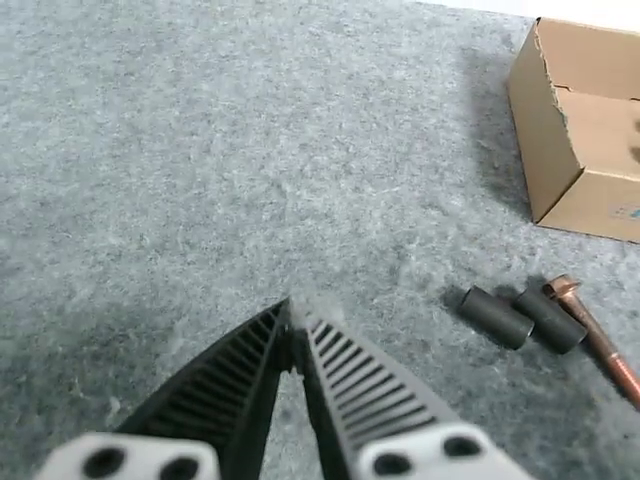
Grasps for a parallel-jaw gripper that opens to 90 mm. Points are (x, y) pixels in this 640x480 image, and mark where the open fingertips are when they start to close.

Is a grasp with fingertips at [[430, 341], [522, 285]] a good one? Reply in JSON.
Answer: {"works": false, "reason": "blocked"}

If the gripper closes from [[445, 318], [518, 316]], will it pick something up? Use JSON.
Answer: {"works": false, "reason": "blocked"}

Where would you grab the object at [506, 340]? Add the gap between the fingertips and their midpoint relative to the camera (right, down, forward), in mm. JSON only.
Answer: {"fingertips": [[477, 355], [487, 283]], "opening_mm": 43, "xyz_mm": [83, 40, 231]}

